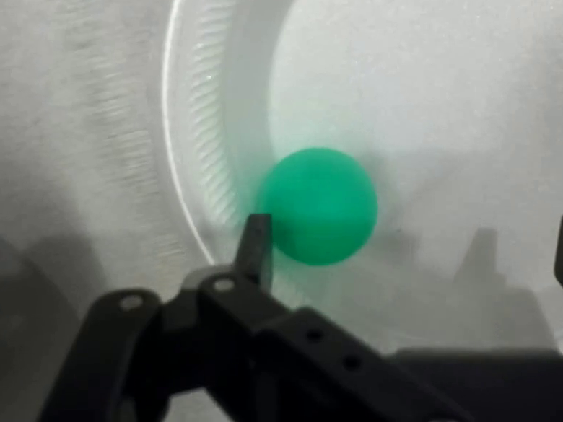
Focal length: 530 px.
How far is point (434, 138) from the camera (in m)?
0.20
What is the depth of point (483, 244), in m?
0.20
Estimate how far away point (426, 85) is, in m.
0.19
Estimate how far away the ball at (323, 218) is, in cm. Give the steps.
Real size ≈ 4.0 cm
Edge pixels: (293, 153), (343, 259)
Apparent size = √((343 − 293)² + (259 − 153)²) = 117 px
Depth = focal length × real size ÷ apparent size = 530 × 4.0 ÷ 117 = 18.1 cm
